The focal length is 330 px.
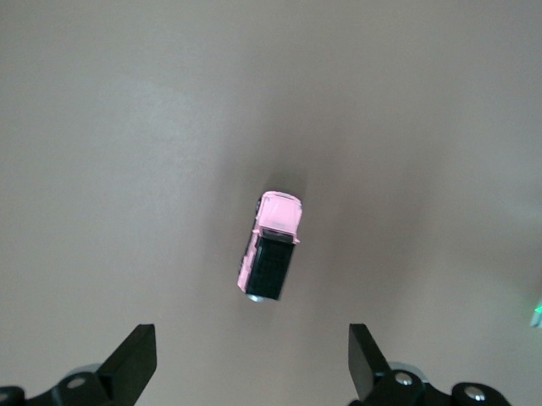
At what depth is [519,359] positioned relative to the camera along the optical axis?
1.718ft

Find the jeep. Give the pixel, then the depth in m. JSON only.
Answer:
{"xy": [271, 245], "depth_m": 0.367}

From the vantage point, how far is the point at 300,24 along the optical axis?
1.266 feet

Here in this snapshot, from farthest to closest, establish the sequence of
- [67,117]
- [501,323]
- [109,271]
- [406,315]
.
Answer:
[501,323] → [406,315] → [109,271] → [67,117]

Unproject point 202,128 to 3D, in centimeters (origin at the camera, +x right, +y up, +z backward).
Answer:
(-8.3, 9.1, -38.4)

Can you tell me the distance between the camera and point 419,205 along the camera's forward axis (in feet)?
1.476

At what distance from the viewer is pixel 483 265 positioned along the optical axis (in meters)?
0.484

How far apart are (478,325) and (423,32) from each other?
431mm

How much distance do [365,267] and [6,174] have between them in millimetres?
444

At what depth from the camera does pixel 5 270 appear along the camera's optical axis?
0.369m

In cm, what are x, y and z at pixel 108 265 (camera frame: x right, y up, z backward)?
(-19.6, -7.0, -38.8)

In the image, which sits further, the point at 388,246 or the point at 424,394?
the point at 388,246

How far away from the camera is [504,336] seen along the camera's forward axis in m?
0.511

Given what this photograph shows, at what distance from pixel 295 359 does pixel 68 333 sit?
290 millimetres

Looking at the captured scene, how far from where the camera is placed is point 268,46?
0.383 meters

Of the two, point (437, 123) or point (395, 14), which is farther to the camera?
point (437, 123)

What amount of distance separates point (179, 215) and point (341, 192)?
0.678 feet

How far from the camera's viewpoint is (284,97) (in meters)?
0.396
